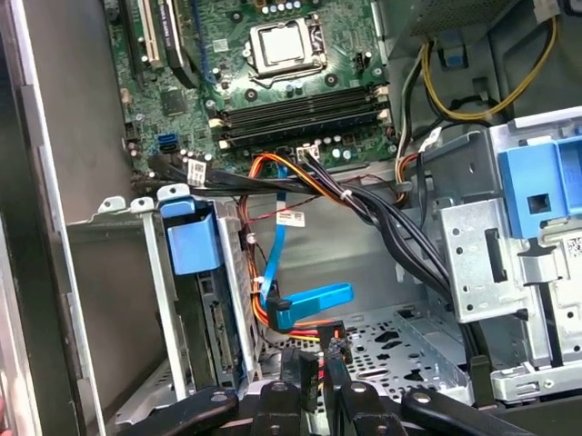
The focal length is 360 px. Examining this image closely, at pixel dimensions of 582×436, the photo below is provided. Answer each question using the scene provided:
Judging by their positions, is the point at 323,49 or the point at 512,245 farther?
the point at 323,49

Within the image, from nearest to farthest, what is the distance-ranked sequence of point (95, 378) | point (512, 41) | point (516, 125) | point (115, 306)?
point (516, 125) → point (95, 378) → point (115, 306) → point (512, 41)

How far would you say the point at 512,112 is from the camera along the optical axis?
0.319 metres

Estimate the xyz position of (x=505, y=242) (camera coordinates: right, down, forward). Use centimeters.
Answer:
(11.2, 1.0, 18.6)

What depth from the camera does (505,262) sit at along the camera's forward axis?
0.609 feet

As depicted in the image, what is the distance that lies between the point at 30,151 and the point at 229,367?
0.499 ft

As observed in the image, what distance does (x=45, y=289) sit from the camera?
175 mm

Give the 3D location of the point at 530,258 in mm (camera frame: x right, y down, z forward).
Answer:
(123, 18, 183)

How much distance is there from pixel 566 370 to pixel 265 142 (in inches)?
10.39

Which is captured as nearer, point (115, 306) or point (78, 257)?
point (78, 257)

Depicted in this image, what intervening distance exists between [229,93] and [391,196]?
17.8 centimetres

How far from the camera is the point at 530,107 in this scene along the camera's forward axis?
0.979 ft

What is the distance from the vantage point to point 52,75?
0.237 meters

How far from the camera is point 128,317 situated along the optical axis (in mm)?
274

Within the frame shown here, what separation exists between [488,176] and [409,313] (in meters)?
0.182

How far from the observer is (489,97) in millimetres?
334

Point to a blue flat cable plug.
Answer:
(315, 302)

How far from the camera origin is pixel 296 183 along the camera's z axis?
281 millimetres
